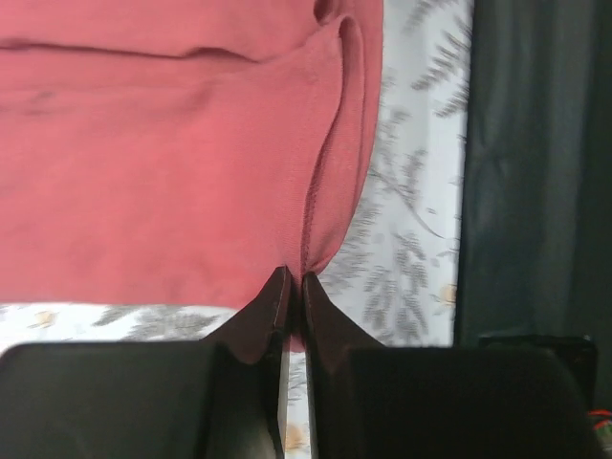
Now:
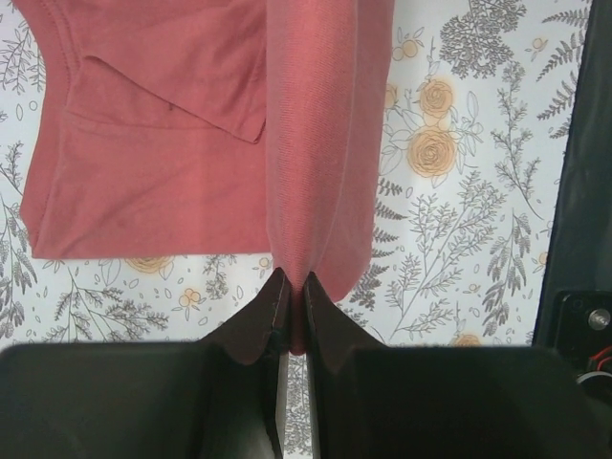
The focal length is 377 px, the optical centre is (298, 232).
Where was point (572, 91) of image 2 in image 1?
[463, 46]
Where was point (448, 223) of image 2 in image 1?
hidden
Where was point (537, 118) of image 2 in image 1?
[414, 89]
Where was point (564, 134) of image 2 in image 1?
[458, 110]
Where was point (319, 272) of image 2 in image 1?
moved
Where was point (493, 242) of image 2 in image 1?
[369, 274]
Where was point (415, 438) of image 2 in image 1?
on the gripper
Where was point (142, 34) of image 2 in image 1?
out of view
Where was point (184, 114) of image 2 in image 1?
out of view
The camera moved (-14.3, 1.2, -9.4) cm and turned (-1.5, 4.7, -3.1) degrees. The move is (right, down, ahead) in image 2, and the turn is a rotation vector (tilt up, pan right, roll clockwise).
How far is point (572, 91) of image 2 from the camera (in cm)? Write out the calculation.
In image 1: (463, 46)
Lens distortion: small
Without the rotation = (463, 46) rotated by (1.5, -4.7, 3.1) degrees = (439, 48)
Disparity in x = 439 - 572 = -133 px
Pixels from centre = 439 - 298 = 141 px
Depth = (focal length * move right - pixels from centre * move ahead) / disparity = (377 * (-14.3) - 141 * (-9.4)) / (-133) = (-5391.1 - (-1325.4)) / (-133) = -4065.7 / (-133) = 30.6 cm
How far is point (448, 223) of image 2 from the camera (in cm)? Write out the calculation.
In image 1: hidden, so can't triangulate
Depth ≈ 30.9 cm
